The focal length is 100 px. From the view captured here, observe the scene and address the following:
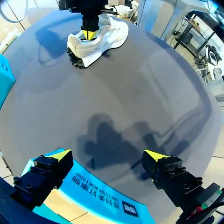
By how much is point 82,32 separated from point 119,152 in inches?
15.45

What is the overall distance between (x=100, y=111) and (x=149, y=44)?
1.213ft

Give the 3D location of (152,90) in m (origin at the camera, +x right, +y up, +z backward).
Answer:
(0.133, 0.073, -0.301)

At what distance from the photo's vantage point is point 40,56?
31.0 centimetres

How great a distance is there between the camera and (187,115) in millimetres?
293

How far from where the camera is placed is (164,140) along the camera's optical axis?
10.76 inches

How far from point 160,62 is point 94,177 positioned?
46.5 centimetres

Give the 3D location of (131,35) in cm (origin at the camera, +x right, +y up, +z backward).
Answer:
(9.3, 35.5, -34.9)

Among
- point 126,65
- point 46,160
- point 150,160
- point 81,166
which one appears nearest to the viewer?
point 46,160

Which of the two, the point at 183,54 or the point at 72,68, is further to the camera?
the point at 183,54

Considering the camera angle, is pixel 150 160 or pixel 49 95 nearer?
pixel 150 160

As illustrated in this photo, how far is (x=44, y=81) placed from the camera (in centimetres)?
28.8

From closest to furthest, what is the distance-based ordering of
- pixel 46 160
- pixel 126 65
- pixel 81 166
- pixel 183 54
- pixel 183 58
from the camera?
pixel 46 160 → pixel 81 166 → pixel 126 65 → pixel 183 58 → pixel 183 54

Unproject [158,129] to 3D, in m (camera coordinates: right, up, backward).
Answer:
(0.144, -0.053, -0.279)

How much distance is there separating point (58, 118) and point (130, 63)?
0.299 m

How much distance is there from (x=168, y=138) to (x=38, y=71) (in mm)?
542

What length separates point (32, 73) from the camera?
11.50 inches

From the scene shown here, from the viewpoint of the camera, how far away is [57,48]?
0.320m

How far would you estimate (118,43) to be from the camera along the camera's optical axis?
0.309 meters

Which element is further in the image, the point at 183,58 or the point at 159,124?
the point at 183,58

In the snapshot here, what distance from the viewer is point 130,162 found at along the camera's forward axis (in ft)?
0.843

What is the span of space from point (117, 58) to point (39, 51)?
15.28 inches

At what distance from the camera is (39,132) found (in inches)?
10.07
